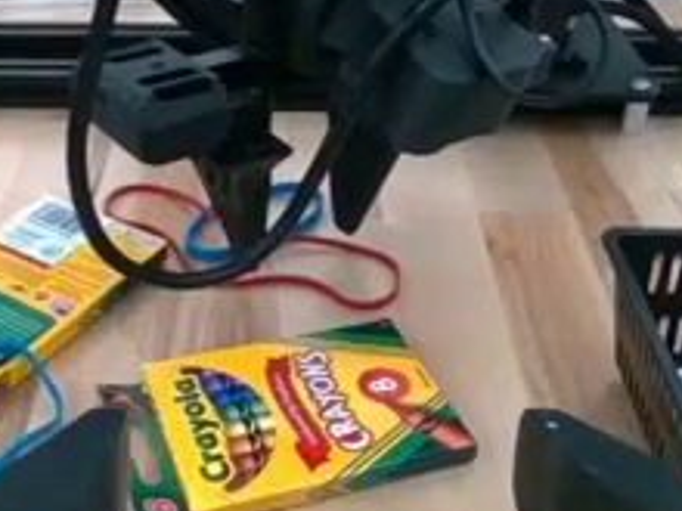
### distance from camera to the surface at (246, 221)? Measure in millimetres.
About 379 millimetres

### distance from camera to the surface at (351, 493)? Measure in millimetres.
About 328 millimetres

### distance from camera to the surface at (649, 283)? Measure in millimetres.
About 368 millimetres

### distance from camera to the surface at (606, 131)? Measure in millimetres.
About 541 millimetres

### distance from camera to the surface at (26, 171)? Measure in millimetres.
About 482 millimetres

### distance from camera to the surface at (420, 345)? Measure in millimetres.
About 391 millimetres

